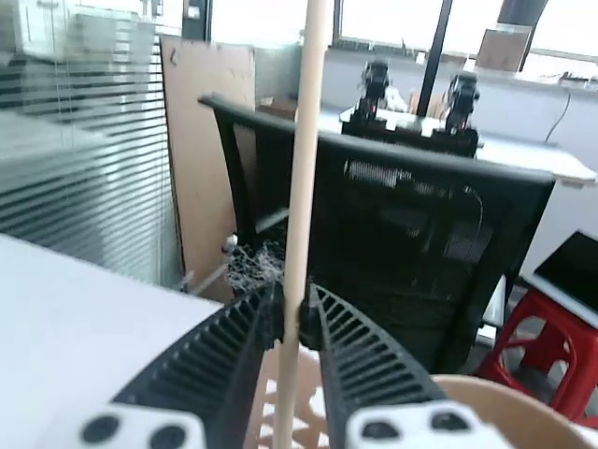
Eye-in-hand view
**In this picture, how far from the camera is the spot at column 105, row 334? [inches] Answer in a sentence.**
The range from the camera to the spot at column 105, row 334 is 16.2 inches.

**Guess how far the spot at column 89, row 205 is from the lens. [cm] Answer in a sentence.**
Relative to the camera, the spot at column 89, row 205 sits at a depth of 95.6 centimeters.

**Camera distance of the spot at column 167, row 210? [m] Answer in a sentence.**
The spot at column 167, row 210 appears at a camera distance of 1.188 meters.

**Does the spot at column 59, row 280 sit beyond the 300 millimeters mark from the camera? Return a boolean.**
true

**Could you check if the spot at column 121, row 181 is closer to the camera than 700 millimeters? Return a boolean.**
false

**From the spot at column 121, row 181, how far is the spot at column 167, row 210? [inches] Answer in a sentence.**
The segment joining the spot at column 121, row 181 and the spot at column 167, row 210 has a length of 7.3 inches.

